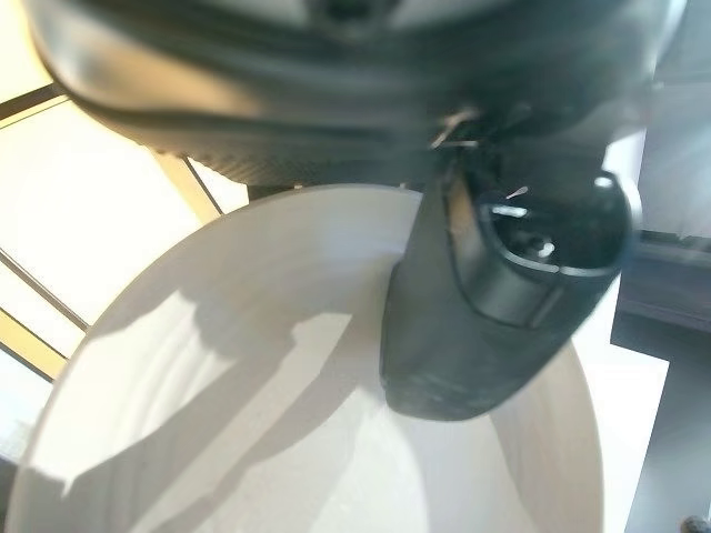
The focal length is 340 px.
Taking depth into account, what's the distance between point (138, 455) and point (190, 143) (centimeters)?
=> 6.1
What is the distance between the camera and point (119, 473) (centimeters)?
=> 6.3
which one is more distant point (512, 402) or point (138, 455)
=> point (512, 402)
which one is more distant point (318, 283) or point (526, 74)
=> point (318, 283)
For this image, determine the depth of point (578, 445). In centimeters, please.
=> 9.3
